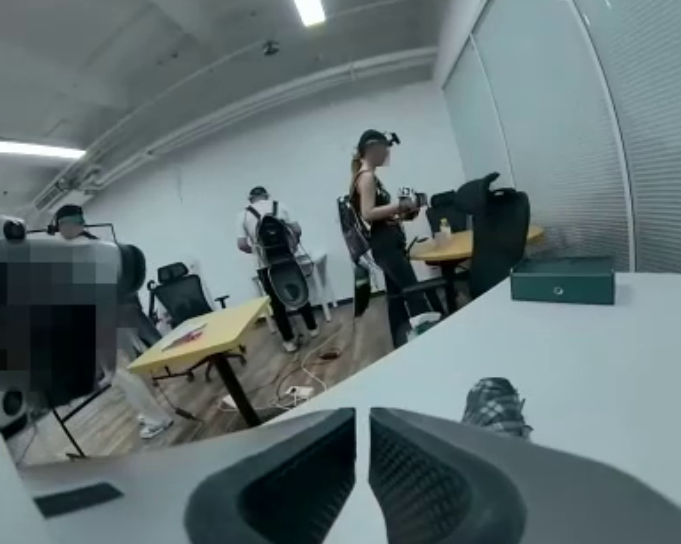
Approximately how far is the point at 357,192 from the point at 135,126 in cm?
354.1

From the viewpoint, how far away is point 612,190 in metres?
0.815

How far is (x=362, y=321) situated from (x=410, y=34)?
3363 millimetres

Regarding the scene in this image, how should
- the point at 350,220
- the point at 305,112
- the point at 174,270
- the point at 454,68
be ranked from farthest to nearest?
the point at 305,112 > the point at 174,270 > the point at 454,68 > the point at 350,220

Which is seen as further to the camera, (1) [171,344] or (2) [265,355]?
(2) [265,355]

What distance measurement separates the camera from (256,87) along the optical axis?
284.4 cm

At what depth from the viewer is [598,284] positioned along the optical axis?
402 mm

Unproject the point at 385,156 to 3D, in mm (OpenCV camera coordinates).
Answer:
(281, -740, 1614)

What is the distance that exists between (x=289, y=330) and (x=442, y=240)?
1638 mm

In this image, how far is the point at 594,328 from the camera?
355mm

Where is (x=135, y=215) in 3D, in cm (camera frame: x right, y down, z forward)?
(-299.9, -80.7, 341.4)

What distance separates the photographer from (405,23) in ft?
7.628

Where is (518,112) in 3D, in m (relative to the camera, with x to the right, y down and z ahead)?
(1.138, -1.045, 1.360)

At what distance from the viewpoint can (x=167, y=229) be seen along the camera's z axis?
3.371 meters

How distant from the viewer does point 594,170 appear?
0.893m

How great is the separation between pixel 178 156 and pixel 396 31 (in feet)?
10.443

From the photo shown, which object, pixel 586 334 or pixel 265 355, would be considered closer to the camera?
pixel 586 334

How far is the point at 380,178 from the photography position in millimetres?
2923

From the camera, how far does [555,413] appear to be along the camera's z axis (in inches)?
9.76

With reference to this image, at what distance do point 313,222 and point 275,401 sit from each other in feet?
6.606

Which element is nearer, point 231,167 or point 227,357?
point 227,357

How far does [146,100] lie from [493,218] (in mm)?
4222

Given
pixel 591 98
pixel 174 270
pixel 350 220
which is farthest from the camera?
pixel 174 270
